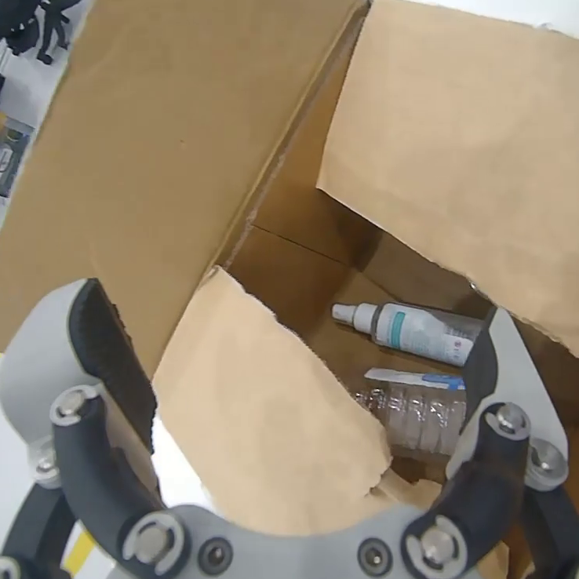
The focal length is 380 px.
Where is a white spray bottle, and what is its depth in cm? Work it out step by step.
Position in the image: (406, 324)
Opposite edges: (397, 349), (410, 305)
Span in the image = √((410 - 397)² + (349 - 305)²) = 46 px
Actual span ≈ 3.7 cm
Depth = focal length × actual span / span in the image = 380 × 3.7 / 46 = 30.6 cm
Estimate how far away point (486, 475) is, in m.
0.071
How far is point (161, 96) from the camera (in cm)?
21.0
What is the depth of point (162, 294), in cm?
25.5
